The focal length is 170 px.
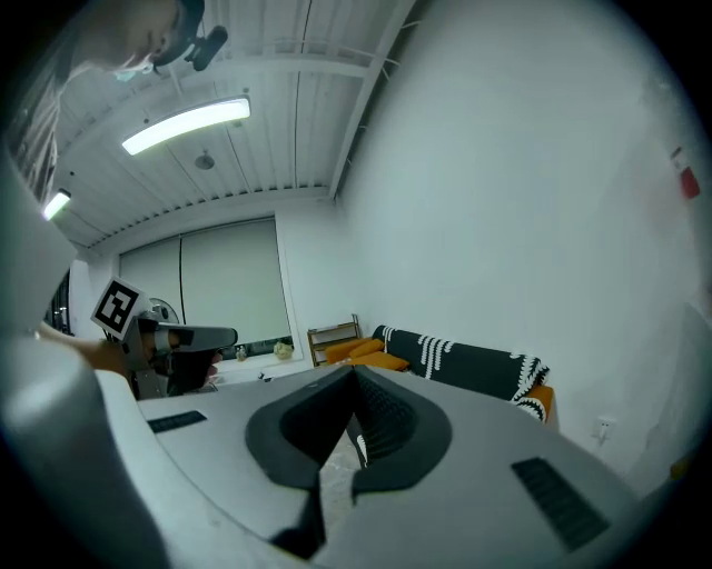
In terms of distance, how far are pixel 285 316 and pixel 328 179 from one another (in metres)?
2.336

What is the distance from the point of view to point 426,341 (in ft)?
3.572

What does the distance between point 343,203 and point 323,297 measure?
152.1cm

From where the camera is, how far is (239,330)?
2226 millimetres

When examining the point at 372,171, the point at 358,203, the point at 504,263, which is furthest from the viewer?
the point at 358,203

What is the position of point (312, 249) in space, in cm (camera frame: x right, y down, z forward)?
(-65.2, -48.4, 256.3)

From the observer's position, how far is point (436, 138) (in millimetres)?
756

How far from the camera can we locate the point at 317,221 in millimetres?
2667

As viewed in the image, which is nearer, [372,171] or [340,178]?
[372,171]

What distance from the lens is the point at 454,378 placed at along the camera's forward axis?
2.537 ft

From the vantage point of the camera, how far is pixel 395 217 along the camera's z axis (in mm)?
1329

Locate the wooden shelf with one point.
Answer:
(334,333)

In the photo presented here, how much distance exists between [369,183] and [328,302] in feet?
5.568

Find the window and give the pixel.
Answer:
(228, 291)

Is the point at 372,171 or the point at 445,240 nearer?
the point at 445,240

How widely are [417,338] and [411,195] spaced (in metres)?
1.064

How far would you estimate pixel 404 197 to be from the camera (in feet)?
3.861

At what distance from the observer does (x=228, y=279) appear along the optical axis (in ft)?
7.545

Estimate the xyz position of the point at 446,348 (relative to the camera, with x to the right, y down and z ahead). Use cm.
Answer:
(55.9, 41.0, 89.7)
